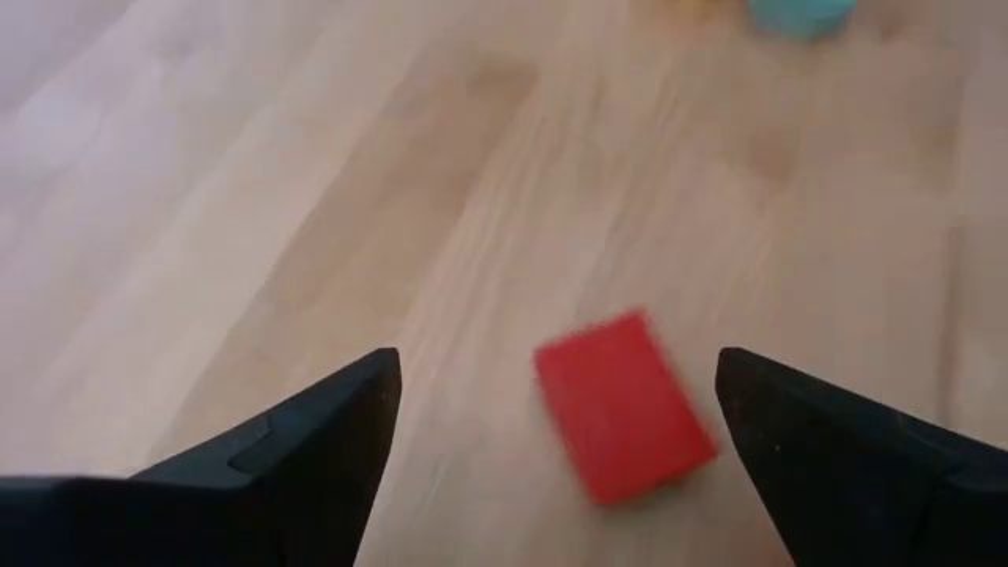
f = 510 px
In a Ken Burns effect going from the light-blue block @ (807, 22) to the red block @ (638, 443), does the view drift right or left?
left
Which side of the red block @ (638, 443) is the light-blue block @ (807, 22) not on, left or right?
left
Cutting away the image from the bottom up, is the red block @ (638, 443) gone before the light-blue block @ (807, 22)?
yes
